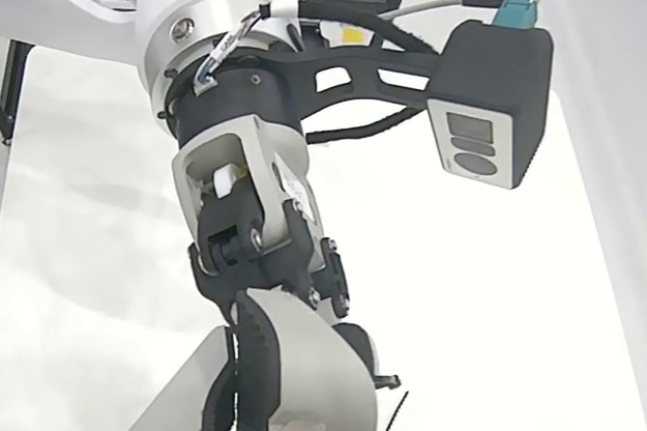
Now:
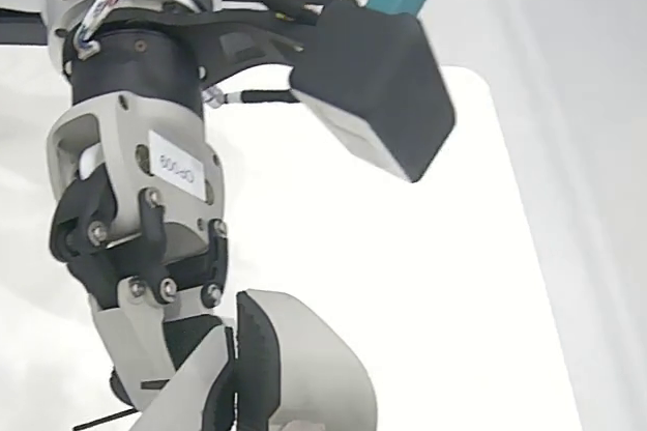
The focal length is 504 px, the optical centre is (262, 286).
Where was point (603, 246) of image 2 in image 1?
out of view
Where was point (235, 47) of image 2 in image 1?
moved
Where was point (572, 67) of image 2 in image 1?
[626, 90]
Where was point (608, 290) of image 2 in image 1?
out of view
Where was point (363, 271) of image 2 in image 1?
[420, 284]
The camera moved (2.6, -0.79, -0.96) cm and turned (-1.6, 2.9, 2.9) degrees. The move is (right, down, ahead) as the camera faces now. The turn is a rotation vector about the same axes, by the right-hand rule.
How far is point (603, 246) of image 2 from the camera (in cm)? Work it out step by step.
Same point in image 1: out of view, so can't triangulate
Depth by eye ≈ 115.0 cm
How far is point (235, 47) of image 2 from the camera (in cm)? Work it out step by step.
Same point in image 1: it moved, so can't triangulate
Depth by eye ≈ 21.1 cm
